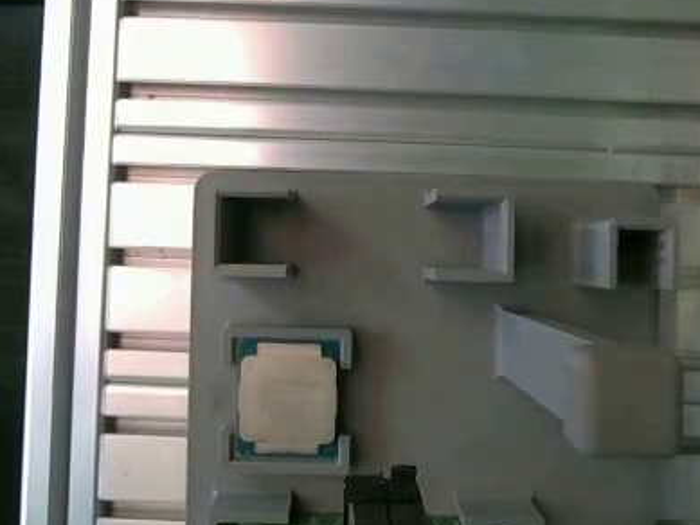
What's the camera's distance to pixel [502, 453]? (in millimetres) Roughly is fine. 336 millimetres.
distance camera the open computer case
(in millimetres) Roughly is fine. Not in the image.
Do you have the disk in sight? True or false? False.
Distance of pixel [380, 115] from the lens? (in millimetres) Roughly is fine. 339 millimetres.
